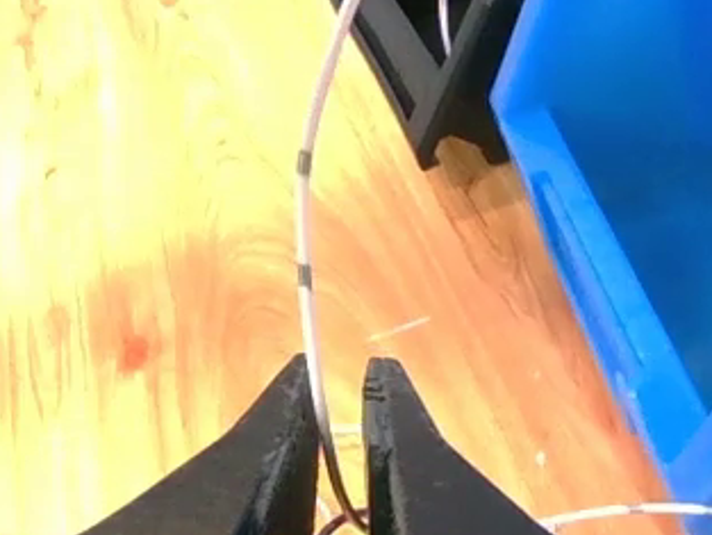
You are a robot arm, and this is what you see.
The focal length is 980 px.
Q: Depth estimate for the surface at (155, 87), please.
A: 18.8 inches
Q: What's the camera's distance to the surface at (365, 140)?
A: 15.9 inches
Q: Is the gap between the camera and the surface at (656, 42) smaller than 5 inches? Write 1 for yes and 0 for no.
A: 0
Q: Say which is more distant from the camera: the surface at (412, 399) or the surface at (51, 303).
A: the surface at (51, 303)
